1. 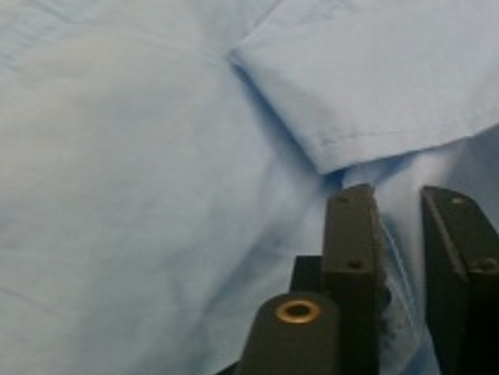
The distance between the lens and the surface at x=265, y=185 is 11.2 cm.
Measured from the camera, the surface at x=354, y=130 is 10.8 cm away.
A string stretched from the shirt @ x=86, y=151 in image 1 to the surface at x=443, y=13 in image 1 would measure 9.4 cm.
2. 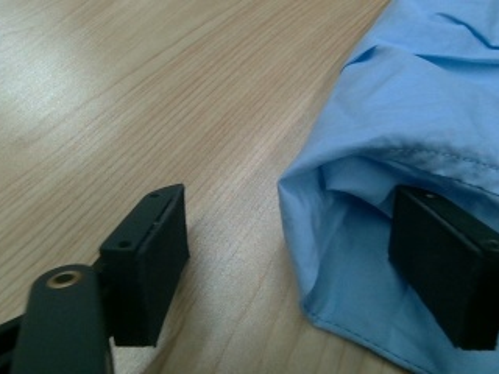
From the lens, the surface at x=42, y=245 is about 11.1 cm away.
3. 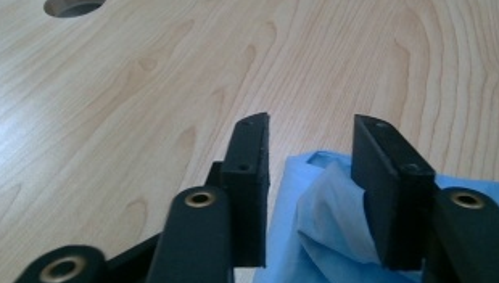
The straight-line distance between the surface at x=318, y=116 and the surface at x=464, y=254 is 15.7 cm.
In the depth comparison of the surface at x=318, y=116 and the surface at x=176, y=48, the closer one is the surface at x=318, y=116.
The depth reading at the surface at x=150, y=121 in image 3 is 21.3 cm.
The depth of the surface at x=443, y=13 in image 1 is 12.1 cm.
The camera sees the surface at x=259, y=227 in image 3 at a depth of 8.1 cm.
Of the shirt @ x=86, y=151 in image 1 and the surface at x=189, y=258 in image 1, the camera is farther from the shirt @ x=86, y=151 in image 1.
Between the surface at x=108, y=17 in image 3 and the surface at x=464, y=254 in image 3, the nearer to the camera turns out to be the surface at x=464, y=254 in image 3.
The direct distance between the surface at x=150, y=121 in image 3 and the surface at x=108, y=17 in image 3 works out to 12.5 cm.
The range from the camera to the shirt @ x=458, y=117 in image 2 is 8.4 cm.
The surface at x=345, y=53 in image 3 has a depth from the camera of 24.4 cm.
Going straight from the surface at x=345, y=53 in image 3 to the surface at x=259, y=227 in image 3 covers 19.5 cm.
